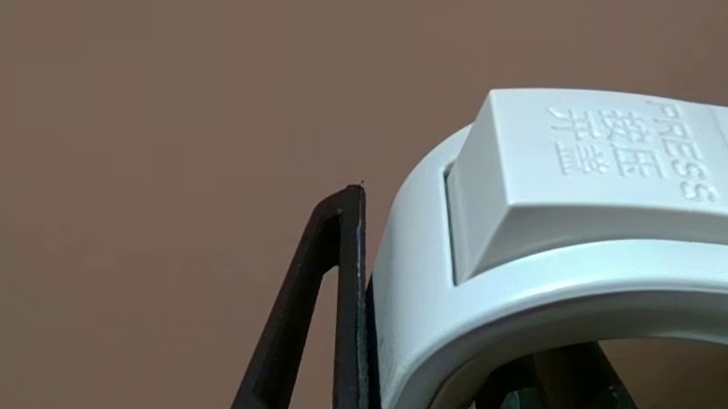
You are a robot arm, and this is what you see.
How far away does the spot at [127, 196] sit from the point where this was shot (millimeters)? Don't use digits.
five hundred thirty-seven millimetres
What's the distance from my viewpoint to the spot at [212, 107] (millimeters)? Don't use digits.
five hundred twenty-five millimetres
What's the distance to the spot at [234, 8] from the camera position (millimeters)? Don't use digits.
five hundred one millimetres
What's the camera depth reading for the spot at [127, 372] (millimeters)? Don't use digits.
six hundred three millimetres
What's the z-distance of the spot at [222, 307] from the camera (millimeters)? Don't use digits.
six hundred one millimetres
Compute the depth of the spot at [32, 110] in camera coordinates. Answer in millimeters. Don't use digits.
four hundred ninety-two millimetres
Let me know the depth of the spot at [123, 5]. Answer in millimeters. Don't use digits.
four hundred eighty millimetres
